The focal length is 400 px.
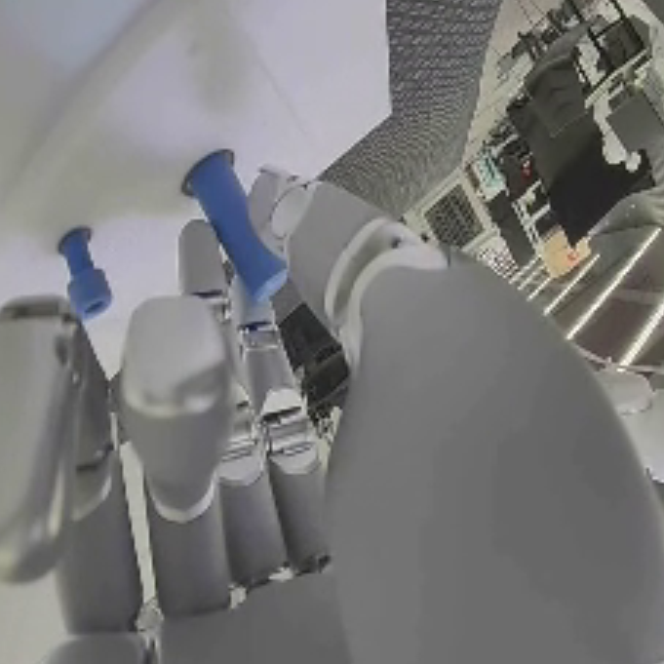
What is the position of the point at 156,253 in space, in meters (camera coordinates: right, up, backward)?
(-0.074, 0.026, -0.156)

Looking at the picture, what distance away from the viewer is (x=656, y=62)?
5.293 feet

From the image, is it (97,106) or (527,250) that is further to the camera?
(527,250)

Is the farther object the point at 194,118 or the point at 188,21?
the point at 194,118

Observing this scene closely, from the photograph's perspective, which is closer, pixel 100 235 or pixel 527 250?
pixel 100 235

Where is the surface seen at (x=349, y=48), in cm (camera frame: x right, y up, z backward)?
(0.5, 8.3, -12.9)

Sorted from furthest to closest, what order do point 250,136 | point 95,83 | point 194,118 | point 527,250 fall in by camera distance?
point 527,250 → point 250,136 → point 194,118 → point 95,83

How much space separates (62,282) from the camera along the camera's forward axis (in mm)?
120

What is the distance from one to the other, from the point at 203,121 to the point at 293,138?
56mm

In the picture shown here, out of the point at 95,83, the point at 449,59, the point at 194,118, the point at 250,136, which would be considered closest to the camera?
the point at 95,83

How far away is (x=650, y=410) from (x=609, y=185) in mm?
3252

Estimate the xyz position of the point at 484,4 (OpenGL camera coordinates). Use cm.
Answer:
(7.4, 13.3, -16.2)

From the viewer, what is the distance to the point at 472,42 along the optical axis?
0.19m

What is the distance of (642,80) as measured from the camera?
1.70 metres

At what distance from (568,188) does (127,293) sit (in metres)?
3.35

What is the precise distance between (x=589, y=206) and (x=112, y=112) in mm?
3521

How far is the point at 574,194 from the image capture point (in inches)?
107.04

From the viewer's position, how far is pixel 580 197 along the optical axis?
2.73m

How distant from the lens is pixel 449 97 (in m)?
0.25

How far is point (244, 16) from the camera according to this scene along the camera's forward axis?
0.09 metres

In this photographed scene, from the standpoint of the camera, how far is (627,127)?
1.86 m

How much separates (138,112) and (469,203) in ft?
8.28

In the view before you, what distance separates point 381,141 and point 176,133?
0.558 ft
